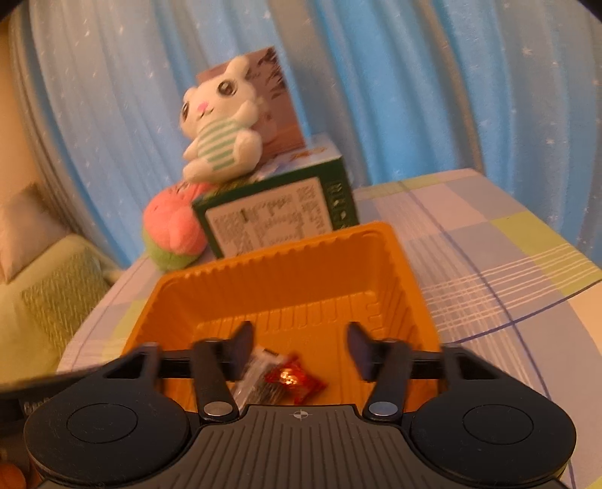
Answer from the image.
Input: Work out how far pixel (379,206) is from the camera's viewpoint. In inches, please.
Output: Approximately 18.3 in
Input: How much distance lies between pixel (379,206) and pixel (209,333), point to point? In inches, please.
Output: Approximately 13.3 in
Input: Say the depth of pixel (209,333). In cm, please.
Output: Approximately 31.2 cm
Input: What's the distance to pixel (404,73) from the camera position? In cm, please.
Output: Approximately 49.2 cm
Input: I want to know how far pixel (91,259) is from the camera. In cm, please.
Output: Approximately 101.7 cm
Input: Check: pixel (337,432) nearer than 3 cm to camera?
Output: No
